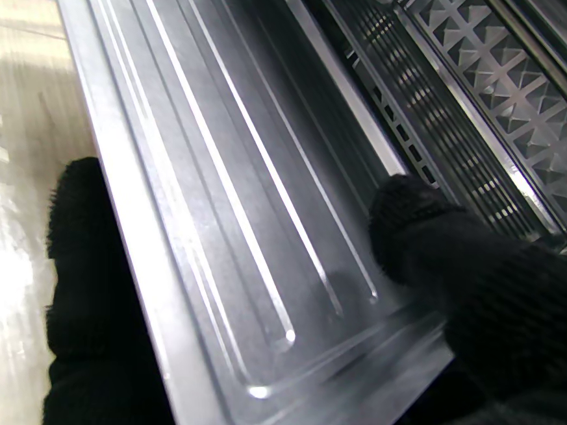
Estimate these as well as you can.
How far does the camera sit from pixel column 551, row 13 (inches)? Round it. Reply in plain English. The camera sees pixel column 551, row 13 at a depth of 8 in.
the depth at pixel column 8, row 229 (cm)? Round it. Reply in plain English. Pixel column 8, row 229 has a depth from the camera of 14 cm.
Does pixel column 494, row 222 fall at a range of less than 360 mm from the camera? Yes.
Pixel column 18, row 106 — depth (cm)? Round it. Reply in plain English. The range from the camera to pixel column 18, row 106 is 16 cm.
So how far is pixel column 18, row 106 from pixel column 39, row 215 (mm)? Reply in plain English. As the crow flies, pixel column 18, row 106 to pixel column 39, row 215 is 56 mm.
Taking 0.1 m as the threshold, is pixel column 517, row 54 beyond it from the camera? Yes.
